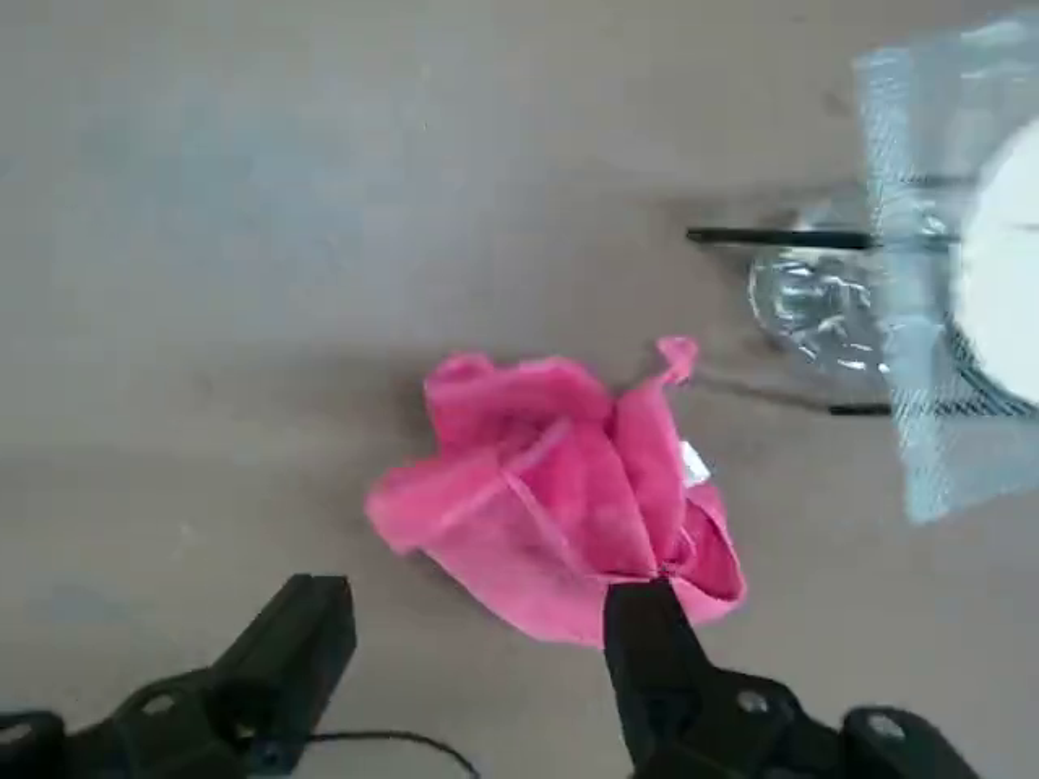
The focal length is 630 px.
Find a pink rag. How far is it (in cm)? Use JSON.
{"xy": [549, 499], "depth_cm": 24.5}
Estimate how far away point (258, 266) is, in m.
0.258
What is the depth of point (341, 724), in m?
0.301
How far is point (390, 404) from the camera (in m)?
0.276
